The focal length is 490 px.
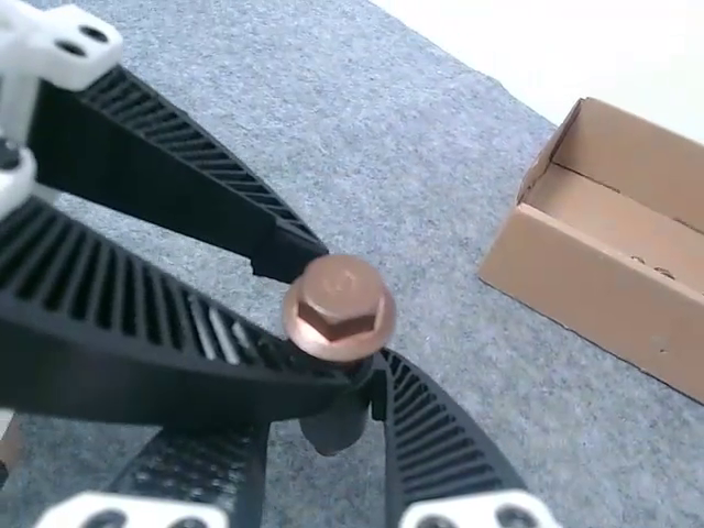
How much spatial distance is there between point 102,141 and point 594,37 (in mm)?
473

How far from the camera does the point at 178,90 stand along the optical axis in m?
0.414

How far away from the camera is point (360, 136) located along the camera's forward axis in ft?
1.383

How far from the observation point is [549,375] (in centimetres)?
30.1

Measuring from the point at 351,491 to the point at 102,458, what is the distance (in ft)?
0.371

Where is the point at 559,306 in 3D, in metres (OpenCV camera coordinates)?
(0.126, 0.027, 0.317)

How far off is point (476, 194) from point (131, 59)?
0.316m

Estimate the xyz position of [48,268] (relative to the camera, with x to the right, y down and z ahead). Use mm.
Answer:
(-46, 1, 73)

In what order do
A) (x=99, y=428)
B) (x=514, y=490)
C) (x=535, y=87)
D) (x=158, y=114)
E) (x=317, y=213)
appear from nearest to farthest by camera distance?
(x=514, y=490) → (x=158, y=114) → (x=99, y=428) → (x=317, y=213) → (x=535, y=87)

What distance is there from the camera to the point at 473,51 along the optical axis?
21.46 inches

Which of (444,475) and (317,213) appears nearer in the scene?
(444,475)

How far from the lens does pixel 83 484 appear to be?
213 mm

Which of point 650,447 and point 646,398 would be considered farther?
point 646,398

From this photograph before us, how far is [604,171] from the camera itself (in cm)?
42.8

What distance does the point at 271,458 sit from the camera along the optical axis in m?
0.238

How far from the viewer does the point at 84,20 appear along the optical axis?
0.337 ft

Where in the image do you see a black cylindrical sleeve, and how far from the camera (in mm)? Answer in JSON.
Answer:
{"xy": [334, 427], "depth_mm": 123}

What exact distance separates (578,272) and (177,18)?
0.444 m
